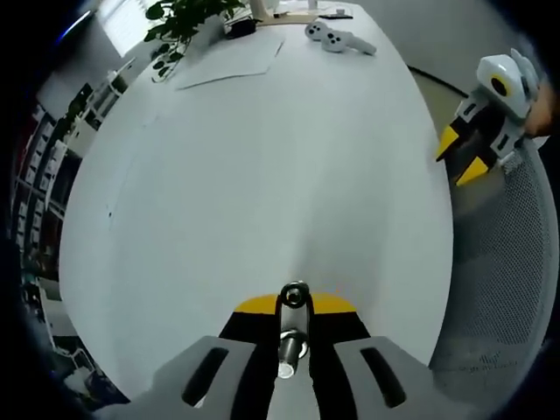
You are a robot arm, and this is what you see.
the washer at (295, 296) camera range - 12.0 centimeters
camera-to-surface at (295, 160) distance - 22.4 centimeters
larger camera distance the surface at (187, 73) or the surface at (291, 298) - the surface at (187, 73)
